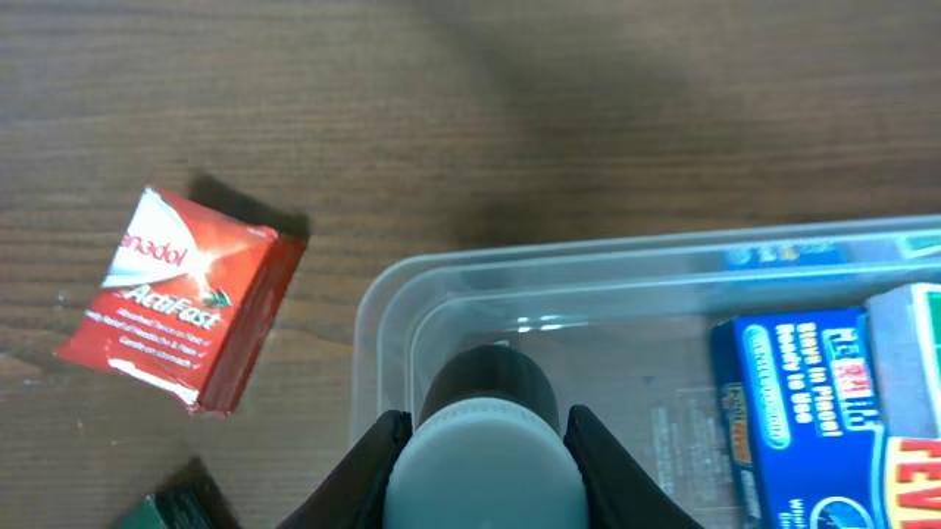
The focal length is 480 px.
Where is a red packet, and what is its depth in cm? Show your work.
Position in the image: (181, 310)
Opposite edges: (145, 381), (219, 213)
Apparent size = sqrt((219 - 145)**2 + (381 - 213)**2) = 184 px
Actual size ~ 7.5 cm
Distance from the camera = focal length * actual size / apparent size = 480 * 7.5 / 184 = 19.6 cm
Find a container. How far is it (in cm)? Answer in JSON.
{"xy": [609, 306], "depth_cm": 21.0}
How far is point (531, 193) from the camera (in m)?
0.235
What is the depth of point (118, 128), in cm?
26.0
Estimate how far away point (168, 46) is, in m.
0.272
